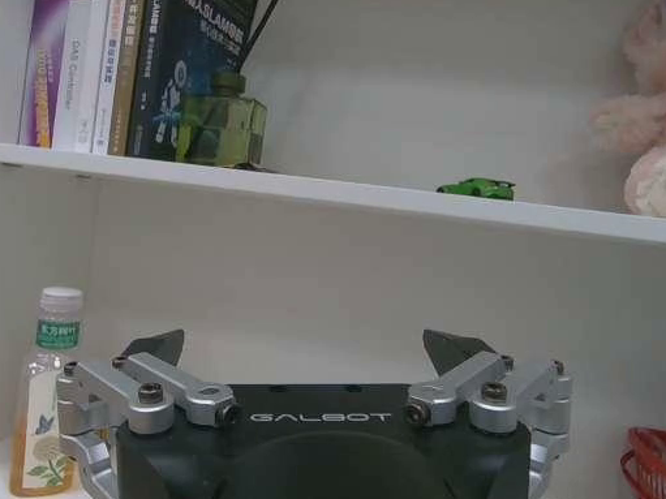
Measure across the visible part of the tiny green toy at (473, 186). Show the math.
Actual size: about 6.0 cm
Edges: (449, 183), (513, 191)
Size in the image = sqrt((513 - 449)^2 + (191 - 183)^2) = 64 px
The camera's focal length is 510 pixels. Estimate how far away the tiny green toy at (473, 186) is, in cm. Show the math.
Depth = focal length * actual size / size in the image = 510 * 6.0 / 64 = 47.8 cm
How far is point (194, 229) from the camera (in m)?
0.71
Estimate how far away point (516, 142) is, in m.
0.64
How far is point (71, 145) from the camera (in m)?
0.56
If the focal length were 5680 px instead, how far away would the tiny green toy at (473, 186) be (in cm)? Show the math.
Depth = focal length * actual size / size in the image = 5680 * 6.0 / 64 = 532.5 cm
